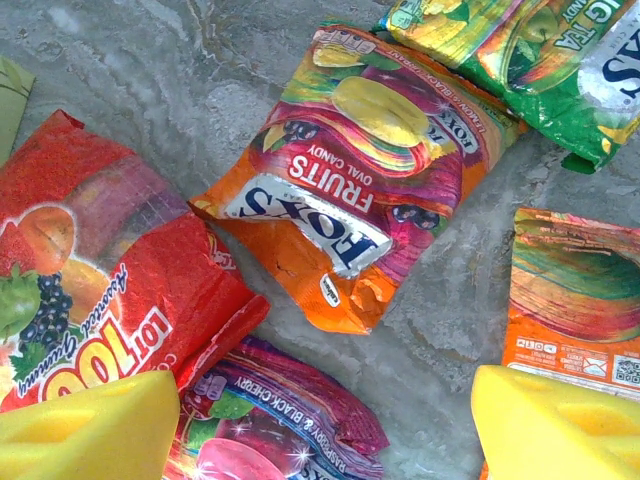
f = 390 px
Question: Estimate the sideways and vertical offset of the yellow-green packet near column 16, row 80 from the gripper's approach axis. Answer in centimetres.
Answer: left: 21, up: 6

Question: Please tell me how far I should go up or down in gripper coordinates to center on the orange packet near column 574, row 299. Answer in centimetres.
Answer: down: 3

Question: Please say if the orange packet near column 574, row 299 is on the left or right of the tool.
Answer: right

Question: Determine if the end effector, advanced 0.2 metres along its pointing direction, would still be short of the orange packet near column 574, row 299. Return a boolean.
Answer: False

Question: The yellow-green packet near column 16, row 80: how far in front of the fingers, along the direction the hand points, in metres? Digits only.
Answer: 0.22

